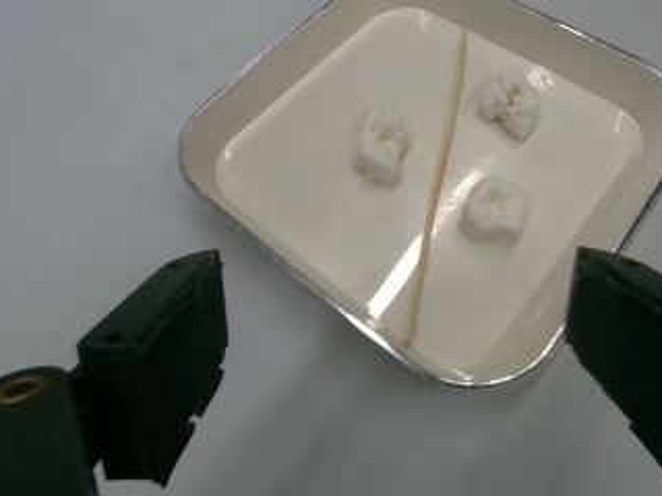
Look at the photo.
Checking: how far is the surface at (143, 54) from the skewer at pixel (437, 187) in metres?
About 0.157 metres, straight-line.
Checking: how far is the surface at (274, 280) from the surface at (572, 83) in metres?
About 0.150 metres, straight-line.
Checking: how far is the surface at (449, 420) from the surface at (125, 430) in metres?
About 0.101 metres, straight-line.
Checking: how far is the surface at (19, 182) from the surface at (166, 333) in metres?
About 0.164 metres, straight-line.
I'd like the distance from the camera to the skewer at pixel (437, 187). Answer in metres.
I'd estimate 0.171 metres.
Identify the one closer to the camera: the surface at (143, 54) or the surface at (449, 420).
I'd say the surface at (449, 420).
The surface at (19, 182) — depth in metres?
I'd estimate 0.193 metres.
